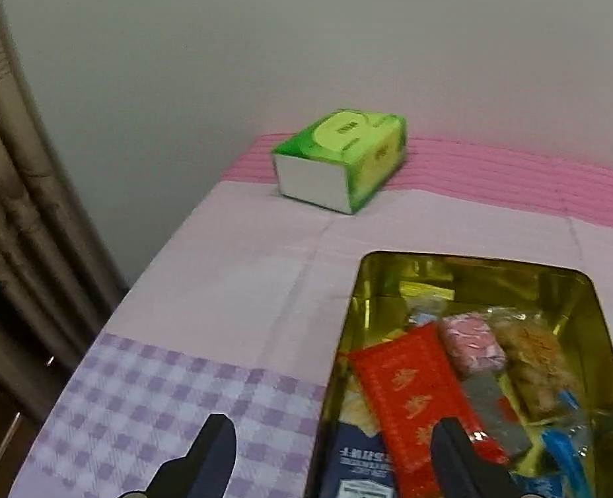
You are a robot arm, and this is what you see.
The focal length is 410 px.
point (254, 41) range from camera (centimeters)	51.2
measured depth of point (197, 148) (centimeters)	66.9
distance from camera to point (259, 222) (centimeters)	42.1
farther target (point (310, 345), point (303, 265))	point (303, 265)
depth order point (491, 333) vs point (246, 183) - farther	point (246, 183)
